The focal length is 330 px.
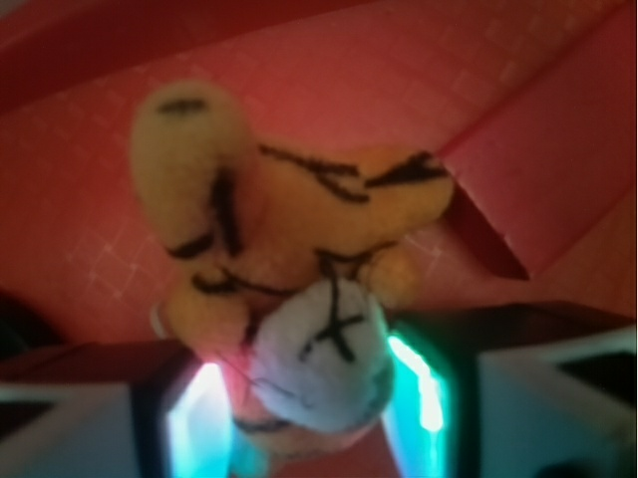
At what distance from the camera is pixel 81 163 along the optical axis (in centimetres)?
8.0

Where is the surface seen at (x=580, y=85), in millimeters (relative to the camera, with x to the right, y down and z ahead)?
(55, -31, 59)

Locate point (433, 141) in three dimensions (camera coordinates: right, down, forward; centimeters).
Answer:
(2.9, -2.3, 7.3)

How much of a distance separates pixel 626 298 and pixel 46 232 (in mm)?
144

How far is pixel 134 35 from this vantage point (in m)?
0.074

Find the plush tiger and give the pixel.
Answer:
(289,290)

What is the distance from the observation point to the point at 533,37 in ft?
0.233

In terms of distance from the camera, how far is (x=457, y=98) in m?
0.072

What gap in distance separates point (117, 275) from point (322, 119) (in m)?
0.062

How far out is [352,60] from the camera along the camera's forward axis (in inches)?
2.96

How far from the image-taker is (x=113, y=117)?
0.261 ft

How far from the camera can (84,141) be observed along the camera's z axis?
0.263 feet

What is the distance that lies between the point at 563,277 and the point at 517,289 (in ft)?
0.037

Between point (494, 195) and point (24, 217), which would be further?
point (24, 217)

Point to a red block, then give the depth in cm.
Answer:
(538,169), 5.9 cm

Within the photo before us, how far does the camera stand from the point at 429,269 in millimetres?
73
